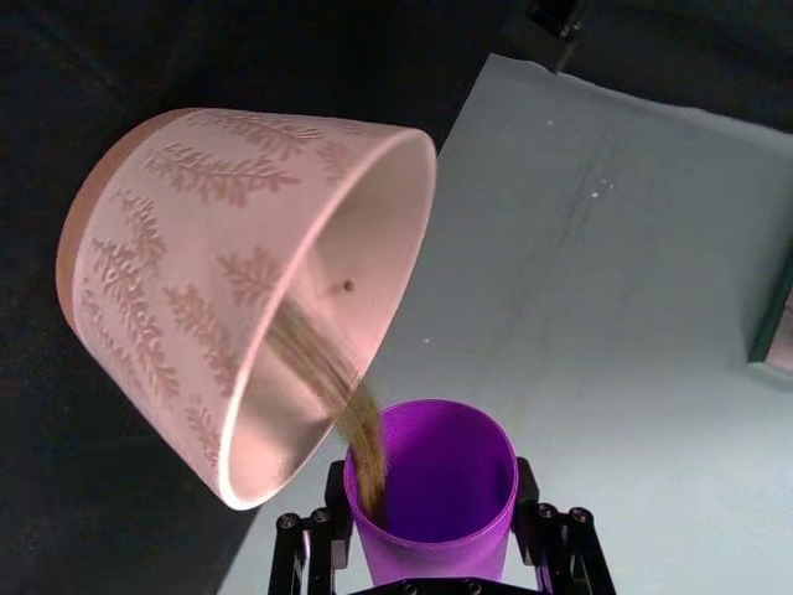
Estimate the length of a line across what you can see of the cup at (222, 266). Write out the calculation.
Actual size ≈ 13.4 cm
Endpoints: (77, 194), (379, 345)
Size in pixels = √((379 − 77)² + (345 − 194)²) = 338 px
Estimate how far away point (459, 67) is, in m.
0.418
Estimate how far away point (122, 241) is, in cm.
13.0
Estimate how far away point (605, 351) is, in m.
0.718
